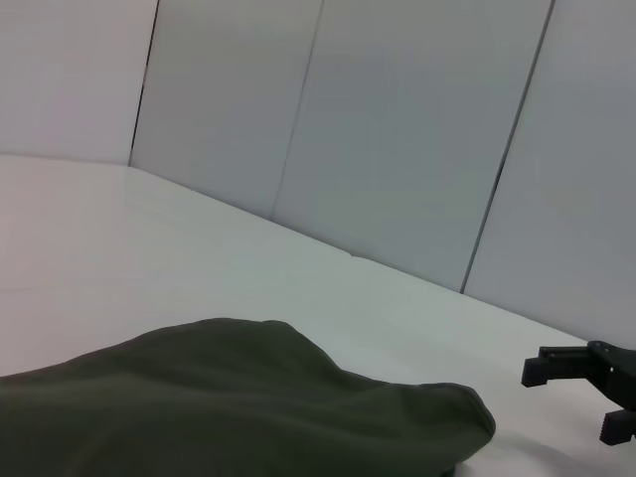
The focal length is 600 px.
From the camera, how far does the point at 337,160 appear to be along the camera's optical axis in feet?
3.340

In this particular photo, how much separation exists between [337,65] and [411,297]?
0.427 metres

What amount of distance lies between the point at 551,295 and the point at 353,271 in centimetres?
27.5

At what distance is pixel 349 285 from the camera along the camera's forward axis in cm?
80.2

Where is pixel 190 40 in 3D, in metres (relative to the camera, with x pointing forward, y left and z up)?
(1.175, 0.233, 0.390)

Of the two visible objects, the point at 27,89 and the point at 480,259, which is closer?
the point at 480,259

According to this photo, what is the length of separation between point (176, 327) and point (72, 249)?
21.4 cm

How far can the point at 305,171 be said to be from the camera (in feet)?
3.457

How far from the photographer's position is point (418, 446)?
41.0cm

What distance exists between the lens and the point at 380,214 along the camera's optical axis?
98.1 cm

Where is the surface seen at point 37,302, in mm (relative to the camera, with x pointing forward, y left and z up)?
(496, 222, -49)

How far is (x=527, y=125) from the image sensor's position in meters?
0.854

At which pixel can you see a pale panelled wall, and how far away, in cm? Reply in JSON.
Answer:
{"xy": [397, 130], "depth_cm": 95.7}

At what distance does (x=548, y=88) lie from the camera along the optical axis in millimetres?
838

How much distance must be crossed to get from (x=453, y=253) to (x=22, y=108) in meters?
0.780

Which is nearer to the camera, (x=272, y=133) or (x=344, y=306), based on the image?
(x=344, y=306)

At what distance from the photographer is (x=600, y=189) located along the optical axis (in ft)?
2.652

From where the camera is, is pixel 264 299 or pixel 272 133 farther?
pixel 272 133
